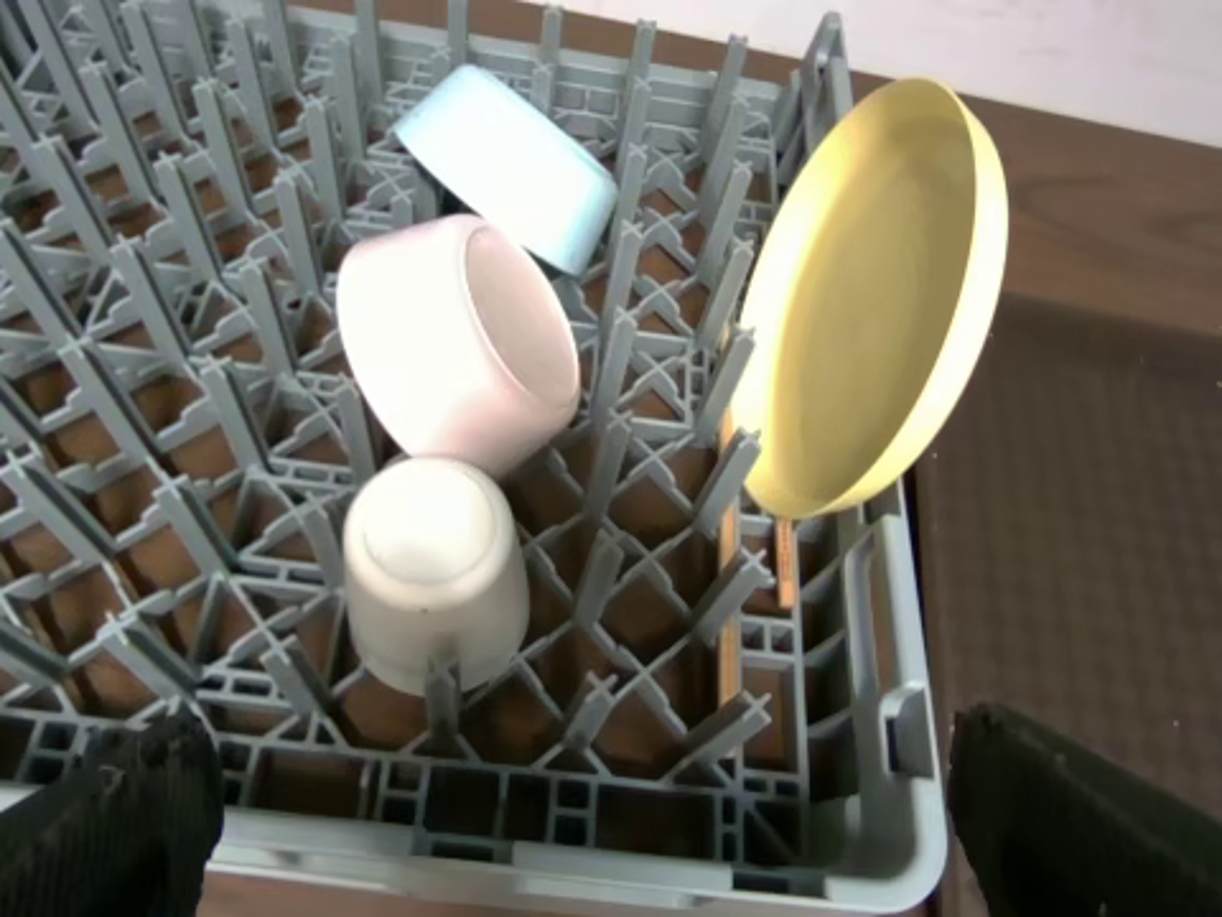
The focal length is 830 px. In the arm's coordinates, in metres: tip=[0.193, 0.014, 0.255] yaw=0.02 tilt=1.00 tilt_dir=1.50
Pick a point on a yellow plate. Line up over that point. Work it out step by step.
Yellow plate: pixel (871, 291)
Spot straight below the gripper: (491, 869)
Offset right in the image: about 0.152 m
Offset up in the image: about 0.231 m
Image right, in the arm's axes = (cos(yaw), sin(yaw)) = (cos(0.02), sin(0.02)) = (1.000, 0.020)
Image up, in the arm's axes = (-sin(yaw), cos(yaw)) = (-0.020, 1.000)
Move = offset right * image right + offset up * image up = 0.152 * (1.000, 0.020) + 0.231 * (-0.020, 1.000) = (0.147, 0.234) m
Goal = tip + move = (0.193, 0.014) + (0.147, 0.234) = (0.340, 0.248) m
Distance to move = sqrt(0.147^2 + 0.234^2) = 0.276 m
Lined up before moving (within 0.02 m)? 0.276 >= 0.02, so no
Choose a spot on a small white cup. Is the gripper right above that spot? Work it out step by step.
Small white cup: pixel (487, 143)
Spot straight below the gripper: (491, 869)
Offset right in the image: about -0.021 m
Offset up in the image: about 0.291 m
Image right, in the arm's axes = (cos(yaw), sin(yaw)) = (cos(0.02), sin(0.02)) = (1.000, 0.020)
Image up, in the arm's axes = (-sin(yaw), cos(yaw)) = (-0.020, 1.000)
Move = offset right * image right + offset up * image up = -0.021 * (1.000, 0.020) + 0.291 * (-0.020, 1.000) = (-0.027, 0.291) m
Goal = tip + move = (0.193, 0.014) + (-0.027, 0.291) = (0.166, 0.305) m
Distance to move = sqrt((-0.027)^2 + 0.291^2) = 0.292 m
Lined up (within 0.02 m)? 0.292 >= 0.02, so no
